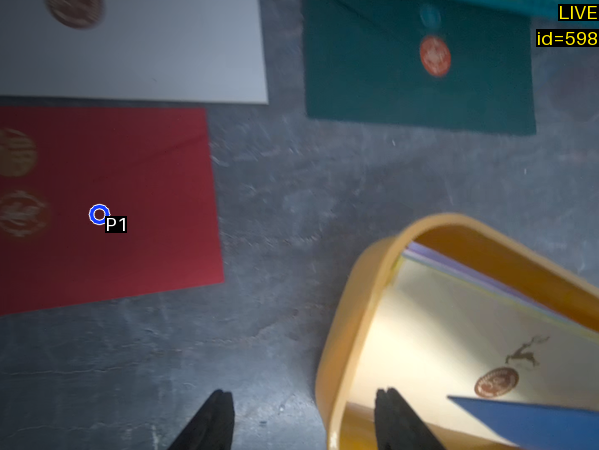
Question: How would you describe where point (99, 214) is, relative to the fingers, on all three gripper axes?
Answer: Move 12.3 centimetres to the left, 2.4 centimetres up and 9.7 centimetres forward.

